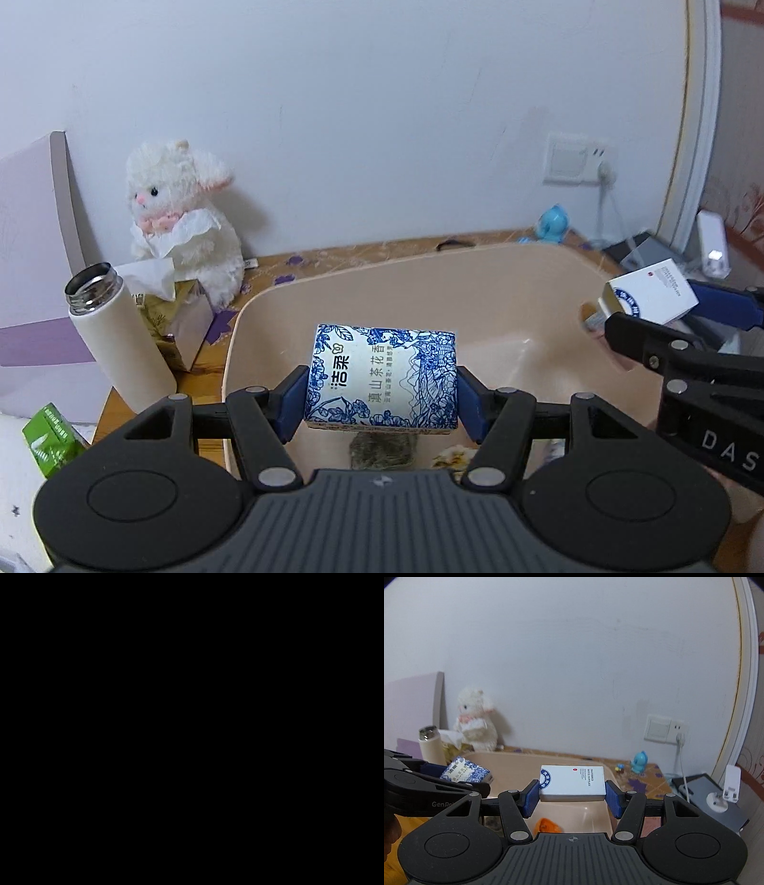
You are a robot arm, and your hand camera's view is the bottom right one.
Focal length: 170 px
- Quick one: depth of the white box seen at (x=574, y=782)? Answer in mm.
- Roughly 136 mm.
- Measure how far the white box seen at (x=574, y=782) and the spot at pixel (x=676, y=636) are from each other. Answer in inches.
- Roughly 22.9 in.
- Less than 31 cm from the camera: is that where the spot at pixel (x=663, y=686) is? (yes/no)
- No.
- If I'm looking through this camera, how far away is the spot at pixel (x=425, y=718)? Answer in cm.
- Roughly 52.0 cm.
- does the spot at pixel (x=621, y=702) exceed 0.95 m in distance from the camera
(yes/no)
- No.
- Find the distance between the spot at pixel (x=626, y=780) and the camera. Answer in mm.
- Roughly 495 mm.
